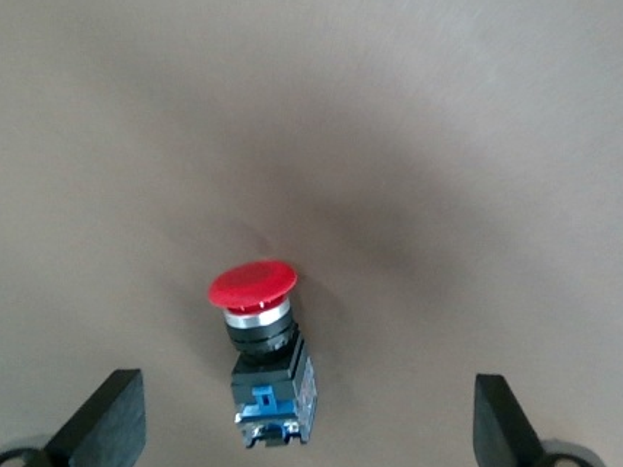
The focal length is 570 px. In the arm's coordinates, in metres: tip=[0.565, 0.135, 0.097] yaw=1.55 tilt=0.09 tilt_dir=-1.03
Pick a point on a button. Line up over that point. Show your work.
Button: pixel (264, 346)
Spot straight below the gripper: (343, 274)
Error right in the picture ≈ -0.031 m
Error up in the picture ≈ -0.021 m
Picture right, in the arm's axes = (cos(yaw), sin(yaw)) = (cos(1.55), sin(1.55)) = (0.021, 1.000)
Picture up, in the arm's axes = (-sin(yaw), cos(yaw)) = (-1.000, 0.021)
Move = error right * picture right + error up * picture up = -0.031 * (0.021, 1.000) + (-0.021) * (-1.000, 0.021) = (0.020, -0.031) m
New position = tip + move = (0.565, 0.135) + (0.020, -0.031) = (0.585, 0.104) m
Length of the move = sqrt(0.020^2 + (-0.031)^2) = 0.037 m
Lined up to begin with (within 0.02 m)? 0.037 >= 0.02, so no
